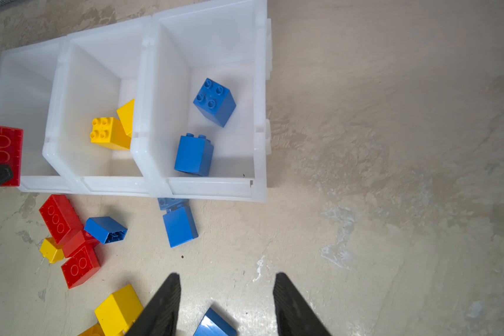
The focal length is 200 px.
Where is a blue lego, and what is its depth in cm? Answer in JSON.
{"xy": [194, 156], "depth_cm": 22.5}
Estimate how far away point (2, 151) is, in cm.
22.0
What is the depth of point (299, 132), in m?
0.232
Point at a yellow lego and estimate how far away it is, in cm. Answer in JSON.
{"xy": [119, 310], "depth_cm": 23.0}
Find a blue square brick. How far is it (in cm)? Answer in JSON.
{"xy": [104, 228], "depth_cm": 25.1}
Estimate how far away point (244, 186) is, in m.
0.201
